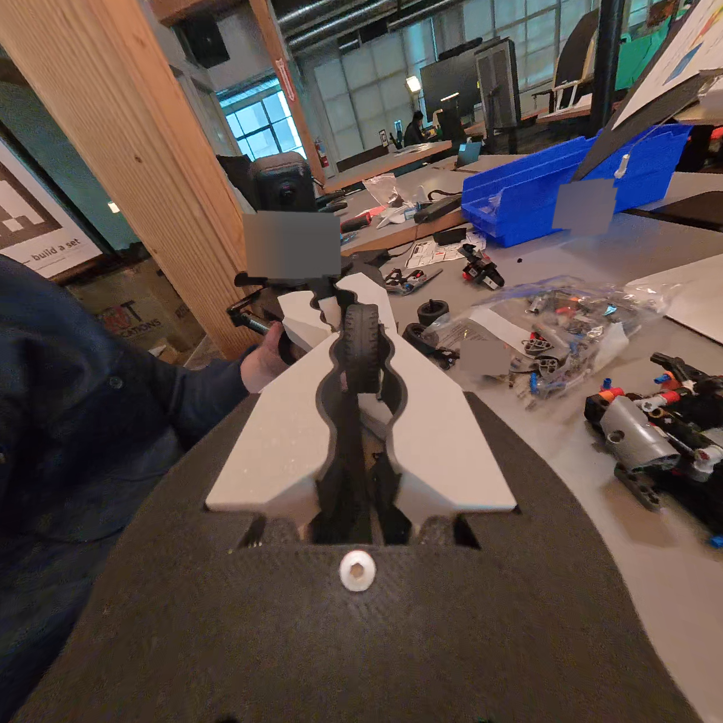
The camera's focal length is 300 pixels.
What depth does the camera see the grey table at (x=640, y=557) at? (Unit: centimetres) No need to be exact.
17 cm

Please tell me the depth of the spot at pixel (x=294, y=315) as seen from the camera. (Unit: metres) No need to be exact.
0.19 m

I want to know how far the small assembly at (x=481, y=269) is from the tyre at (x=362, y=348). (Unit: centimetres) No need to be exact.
41 cm

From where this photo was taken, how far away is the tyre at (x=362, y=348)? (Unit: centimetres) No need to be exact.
13 cm

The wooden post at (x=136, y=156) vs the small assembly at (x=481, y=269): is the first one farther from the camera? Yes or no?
Yes

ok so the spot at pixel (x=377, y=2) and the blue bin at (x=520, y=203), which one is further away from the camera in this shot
The spot at pixel (x=377, y=2)

